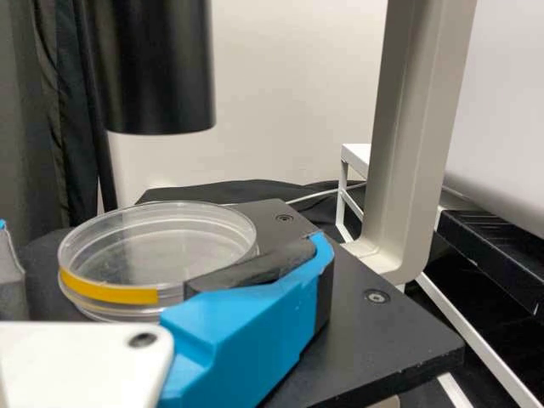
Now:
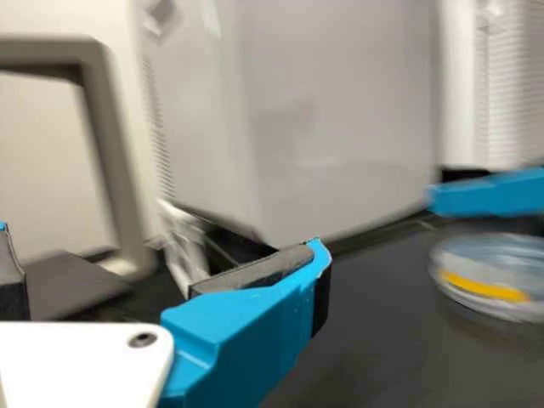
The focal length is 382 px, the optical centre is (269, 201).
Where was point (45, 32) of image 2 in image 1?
out of view
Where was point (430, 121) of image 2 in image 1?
out of view
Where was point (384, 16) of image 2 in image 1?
out of view
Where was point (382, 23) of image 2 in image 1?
out of view
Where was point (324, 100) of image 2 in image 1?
out of view
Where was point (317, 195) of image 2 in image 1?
out of view
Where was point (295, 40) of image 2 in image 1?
out of view
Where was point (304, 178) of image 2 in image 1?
out of view
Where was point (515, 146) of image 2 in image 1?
out of view
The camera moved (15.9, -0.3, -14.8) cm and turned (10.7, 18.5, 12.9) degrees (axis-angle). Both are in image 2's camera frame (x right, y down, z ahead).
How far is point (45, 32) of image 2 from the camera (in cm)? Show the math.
In image 1: out of view, so can't triangulate
Estimated depth ≈ 42.7 cm
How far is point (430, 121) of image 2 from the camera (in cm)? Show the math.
In image 1: out of view, so can't triangulate
Estimated depth ≈ 44.1 cm
